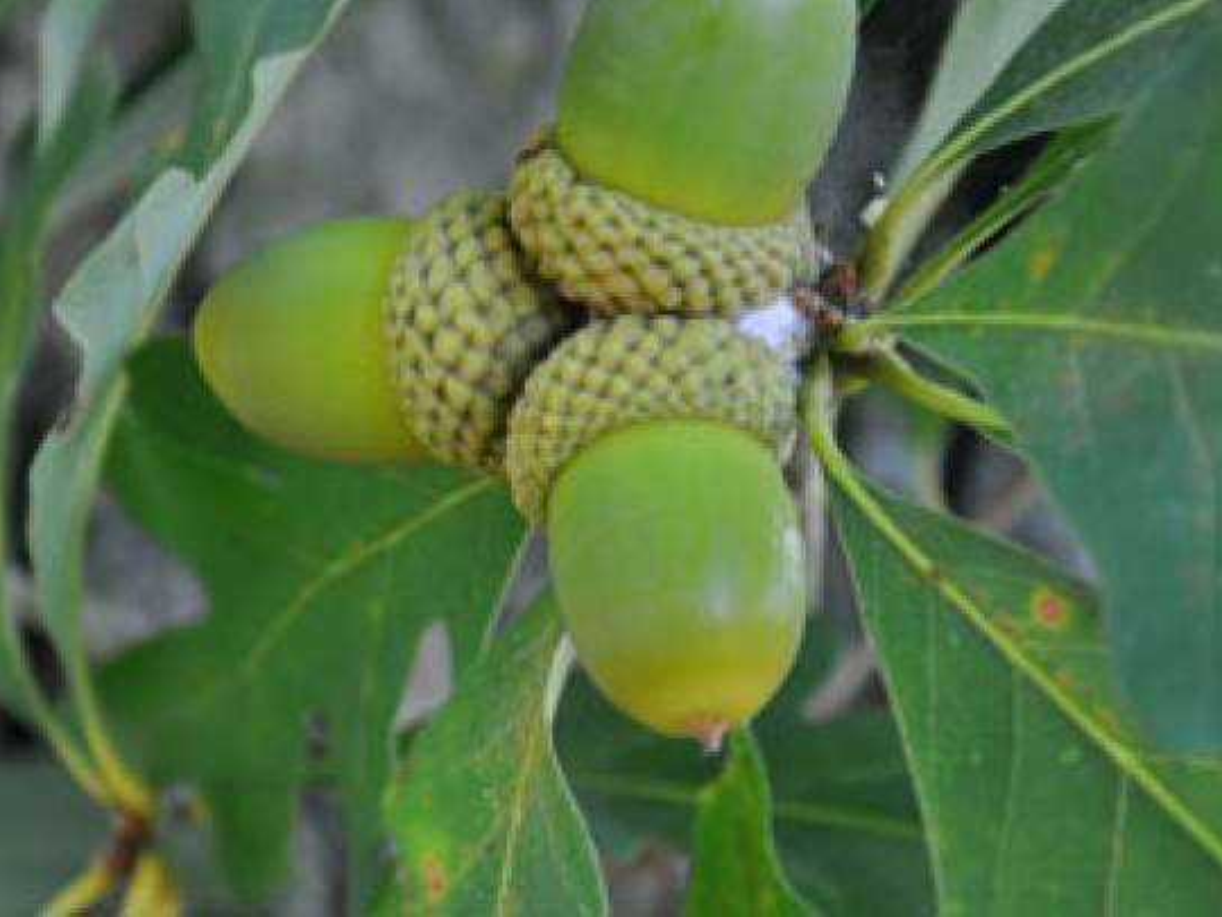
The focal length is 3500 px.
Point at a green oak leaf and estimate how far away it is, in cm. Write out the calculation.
Location: (288, 607)
Opposite edges: (179, 345), (274, 875)
Apparent size = √((274 − 179)² + (875 − 345)²) = 538 px
True size ≈ 3.4 cm
Distance = focal length × true size ÷ apparent size = 3500 × 3.4 ÷ 538 = 22.1 cm
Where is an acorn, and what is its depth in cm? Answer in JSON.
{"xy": [698, 107], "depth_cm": 18.3}
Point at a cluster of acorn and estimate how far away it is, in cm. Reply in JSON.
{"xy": [607, 306], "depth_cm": 18.9}
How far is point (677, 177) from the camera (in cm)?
18.5
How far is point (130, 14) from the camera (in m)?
0.276
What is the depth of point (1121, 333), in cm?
17.5
